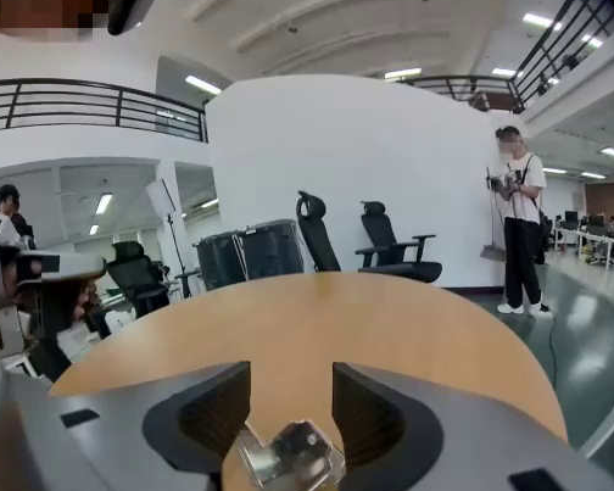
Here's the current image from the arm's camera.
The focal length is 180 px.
Operator: In this picture, how far from the camera is point (222, 295), in m? Tell me briefly.
Robot: Approximately 0.67 m.
Operator: In this picture, how far from the camera is point (292, 174), in m? Tell me briefly.
Robot: Approximately 2.44 m.
Operator: In this picture, how far from the camera is point (278, 228), in m? Tell me briefly.
Robot: Approximately 1.91 m.
Operator: In this picture, how far from the camera is point (296, 251), in m? Tell me briefly.
Robot: Approximately 2.07 m.
Operator: In this picture, how far from the camera is point (263, 219), in m? Tell me briefly.
Robot: Approximately 2.71 m.
